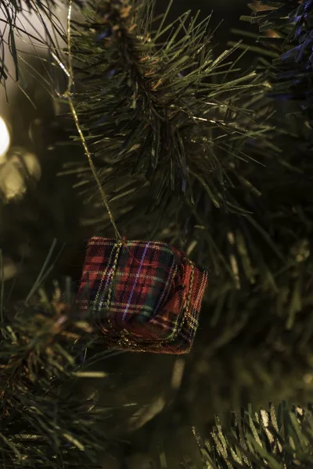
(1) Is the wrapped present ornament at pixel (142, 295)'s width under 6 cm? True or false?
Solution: true
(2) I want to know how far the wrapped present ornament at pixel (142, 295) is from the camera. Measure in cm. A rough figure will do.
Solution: 25 cm
